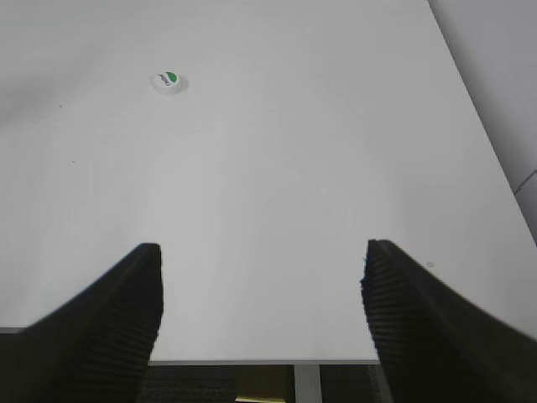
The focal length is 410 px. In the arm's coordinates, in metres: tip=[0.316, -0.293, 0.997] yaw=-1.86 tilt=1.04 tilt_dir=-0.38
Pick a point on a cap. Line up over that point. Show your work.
Cap: at (169, 81)
Going straight down, the gripper lands at: (215, 397)
Offset right in the image ≈ -0.073 m
Offset up in the image ≈ 0.331 m
Image right, in the arm's axes = (cos(yaw), sin(yaw)) = (cos(-1.86), sin(-1.86)) = (-0.285, -0.958)
Image up, in the arm's axes = (-sin(yaw), cos(yaw)) = (0.958, -0.285)
Move = offset right · image right + offset up · image up = -0.073 · (-0.285, -0.958) + 0.331 · (0.958, -0.285) = (0.338, -0.024) m
Goal = tip + move = (0.316, -0.293) + (0.338, -0.024) = (0.654, -0.317) m
Distance to move = √(0.338² + (-0.024)²) = 0.339 m
Lined up to begin with (within 0.02 m)? 0.339 ≥ 0.02, so no
